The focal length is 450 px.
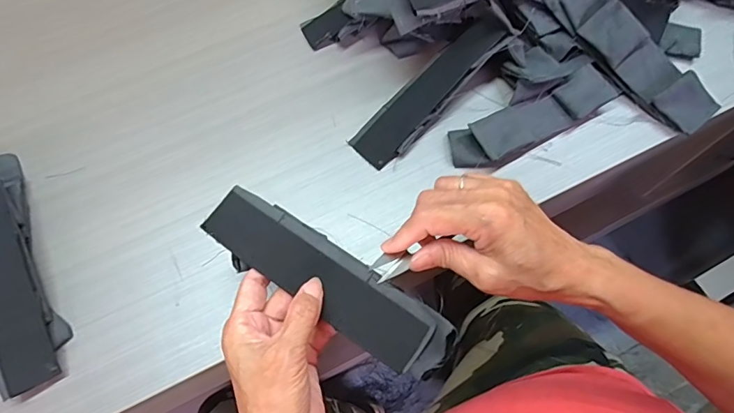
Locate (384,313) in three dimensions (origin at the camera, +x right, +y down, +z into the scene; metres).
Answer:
(0.012, 0.073, 0.307)

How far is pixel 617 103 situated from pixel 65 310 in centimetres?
57.1

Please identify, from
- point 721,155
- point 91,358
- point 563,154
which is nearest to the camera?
point 91,358

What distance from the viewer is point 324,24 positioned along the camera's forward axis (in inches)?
20.05

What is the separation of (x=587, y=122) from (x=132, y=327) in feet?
1.587

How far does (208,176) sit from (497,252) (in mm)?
307

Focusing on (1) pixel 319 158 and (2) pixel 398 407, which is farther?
(2) pixel 398 407

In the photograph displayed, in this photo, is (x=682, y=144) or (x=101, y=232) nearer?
(x=101, y=232)

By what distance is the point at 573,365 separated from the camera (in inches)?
17.13

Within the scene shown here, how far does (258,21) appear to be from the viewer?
1.783 ft

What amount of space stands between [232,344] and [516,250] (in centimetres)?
19.1

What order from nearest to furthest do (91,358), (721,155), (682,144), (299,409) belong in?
(299,409) → (91,358) → (682,144) → (721,155)

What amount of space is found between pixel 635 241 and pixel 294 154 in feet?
3.492

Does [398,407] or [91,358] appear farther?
[398,407]

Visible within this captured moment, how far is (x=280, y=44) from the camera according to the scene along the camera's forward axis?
518 millimetres

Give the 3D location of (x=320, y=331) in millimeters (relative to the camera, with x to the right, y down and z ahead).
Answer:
(-34, 91, 326)

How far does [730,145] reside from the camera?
0.977 metres

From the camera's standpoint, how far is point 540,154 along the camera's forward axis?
448 millimetres

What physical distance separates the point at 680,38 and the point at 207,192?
52.3 centimetres

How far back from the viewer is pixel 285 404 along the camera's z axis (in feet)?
0.876

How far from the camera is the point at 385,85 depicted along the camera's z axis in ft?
1.562

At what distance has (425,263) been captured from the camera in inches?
12.03

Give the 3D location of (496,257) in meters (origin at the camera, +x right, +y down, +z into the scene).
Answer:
(0.083, 0.033, 0.289)
